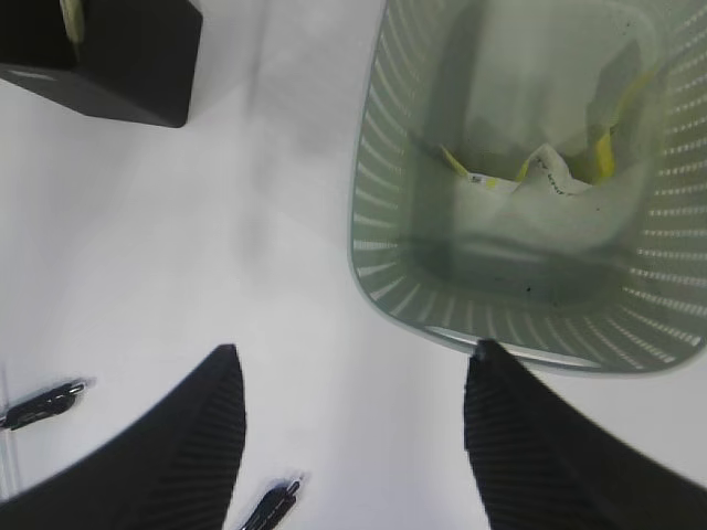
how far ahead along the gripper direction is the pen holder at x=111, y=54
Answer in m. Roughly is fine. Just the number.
0.18
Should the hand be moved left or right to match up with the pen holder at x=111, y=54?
left
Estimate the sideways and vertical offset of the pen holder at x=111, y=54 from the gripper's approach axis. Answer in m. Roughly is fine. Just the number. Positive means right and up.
-0.11, 0.05
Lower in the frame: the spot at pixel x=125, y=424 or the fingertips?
the spot at pixel x=125, y=424
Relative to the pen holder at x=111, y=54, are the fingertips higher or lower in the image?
lower
